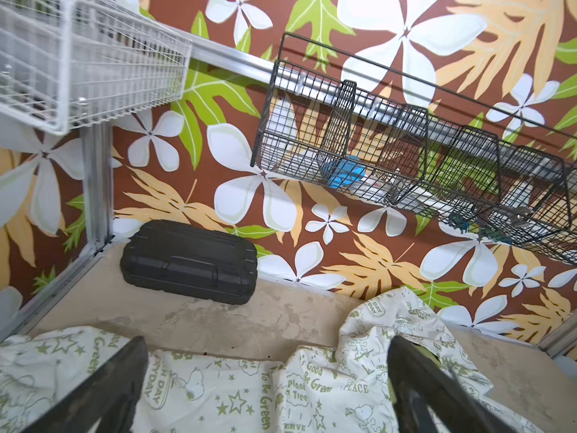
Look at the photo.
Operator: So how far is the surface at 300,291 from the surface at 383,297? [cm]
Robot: about 18.4 cm
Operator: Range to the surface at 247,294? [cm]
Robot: about 45.8 cm
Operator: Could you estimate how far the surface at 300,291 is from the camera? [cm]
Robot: about 57.0 cm
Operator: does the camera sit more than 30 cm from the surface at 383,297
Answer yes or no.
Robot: yes
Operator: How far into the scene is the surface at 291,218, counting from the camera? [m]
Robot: about 0.543 m
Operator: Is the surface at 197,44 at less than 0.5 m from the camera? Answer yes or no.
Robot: yes
